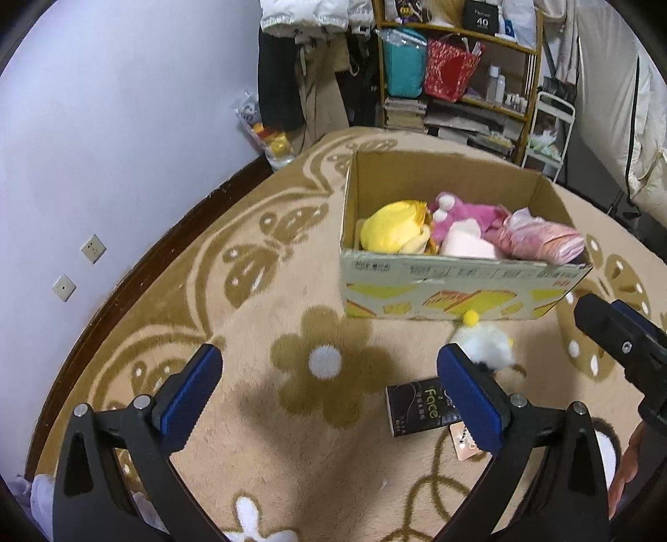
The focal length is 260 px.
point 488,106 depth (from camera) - 76.6 cm.
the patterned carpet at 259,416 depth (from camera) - 20.4 cm.
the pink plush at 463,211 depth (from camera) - 26.0 cm.
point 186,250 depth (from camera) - 36.7 cm.
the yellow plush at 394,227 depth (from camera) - 23.4 cm.
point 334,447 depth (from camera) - 18.5 cm.
